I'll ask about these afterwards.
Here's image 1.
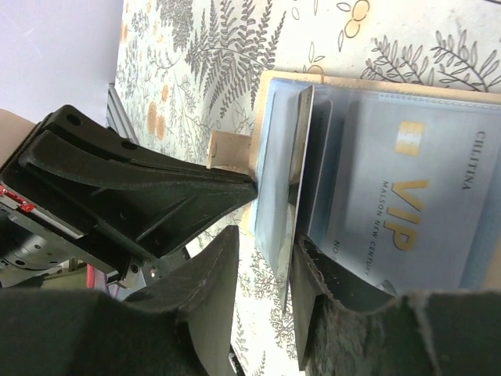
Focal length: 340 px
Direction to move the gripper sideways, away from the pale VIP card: left.
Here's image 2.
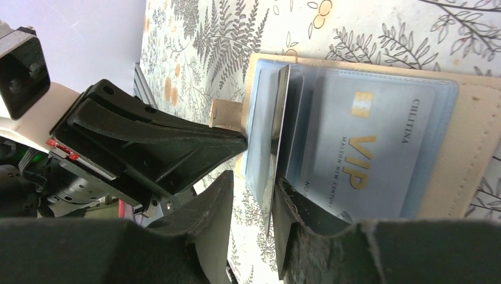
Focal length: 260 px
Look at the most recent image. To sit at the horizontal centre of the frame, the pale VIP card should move left.
